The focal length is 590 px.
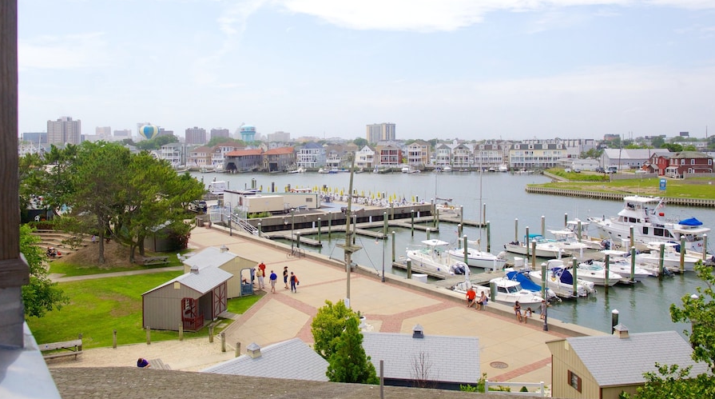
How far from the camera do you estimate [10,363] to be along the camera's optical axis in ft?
7.38

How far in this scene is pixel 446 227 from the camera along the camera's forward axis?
198ft

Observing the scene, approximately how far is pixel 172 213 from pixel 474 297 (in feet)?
55.7

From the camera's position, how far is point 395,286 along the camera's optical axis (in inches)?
1037

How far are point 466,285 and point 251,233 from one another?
23.4 m

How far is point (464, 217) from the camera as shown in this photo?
69.6 meters

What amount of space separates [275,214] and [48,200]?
24.8 metres

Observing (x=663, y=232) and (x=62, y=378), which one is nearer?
(x=62, y=378)

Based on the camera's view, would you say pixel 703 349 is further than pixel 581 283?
No

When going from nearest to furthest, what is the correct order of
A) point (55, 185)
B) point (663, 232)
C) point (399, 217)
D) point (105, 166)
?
point (105, 166), point (55, 185), point (663, 232), point (399, 217)

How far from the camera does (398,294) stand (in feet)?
81.6

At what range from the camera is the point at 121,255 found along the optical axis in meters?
32.3

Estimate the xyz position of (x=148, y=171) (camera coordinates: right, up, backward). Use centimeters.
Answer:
(-1130, 151, -3197)

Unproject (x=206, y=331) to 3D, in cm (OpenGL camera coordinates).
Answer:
(-514, -449, -1994)

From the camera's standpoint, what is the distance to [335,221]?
194 ft

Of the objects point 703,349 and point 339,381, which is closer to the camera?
point 703,349

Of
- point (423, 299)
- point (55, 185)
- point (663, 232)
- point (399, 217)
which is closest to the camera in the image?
point (423, 299)

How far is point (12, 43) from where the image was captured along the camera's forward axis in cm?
236

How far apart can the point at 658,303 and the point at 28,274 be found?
33762mm

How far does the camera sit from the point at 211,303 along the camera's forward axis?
2139 centimetres

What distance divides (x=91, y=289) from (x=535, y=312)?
20.3 m

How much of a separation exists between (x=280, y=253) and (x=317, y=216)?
68.9ft

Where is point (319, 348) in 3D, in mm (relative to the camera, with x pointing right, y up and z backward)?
(-971, -3769, -14789)
